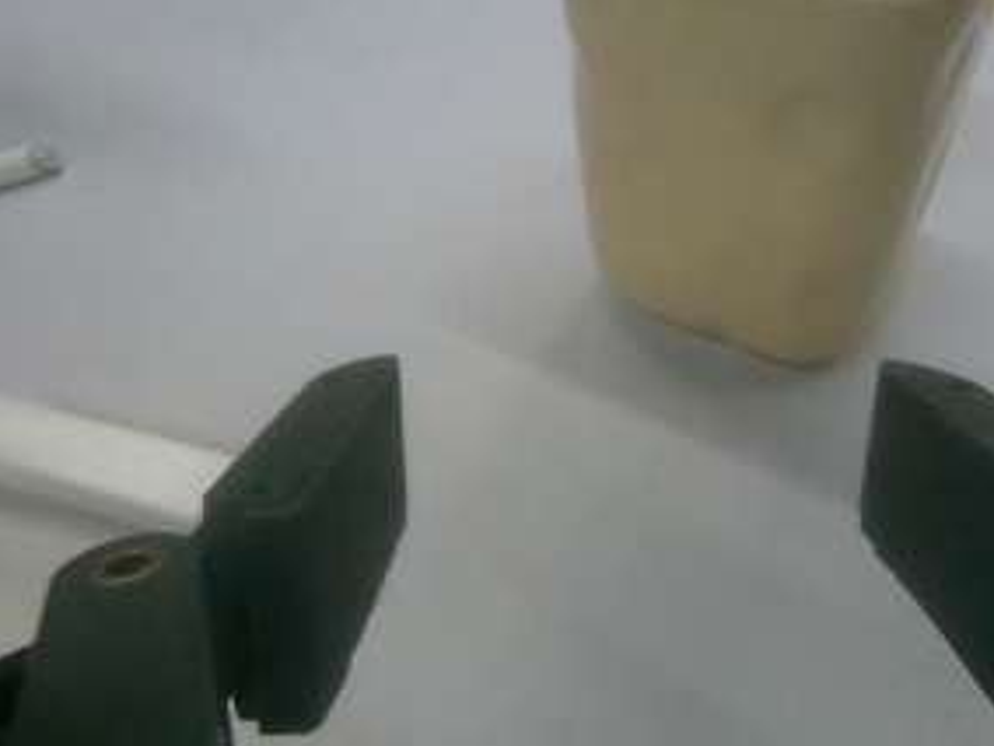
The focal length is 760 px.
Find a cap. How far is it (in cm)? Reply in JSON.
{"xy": [68, 453], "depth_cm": 19.7}
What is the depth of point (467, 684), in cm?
17.2
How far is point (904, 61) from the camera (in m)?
0.134
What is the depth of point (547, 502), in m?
0.199
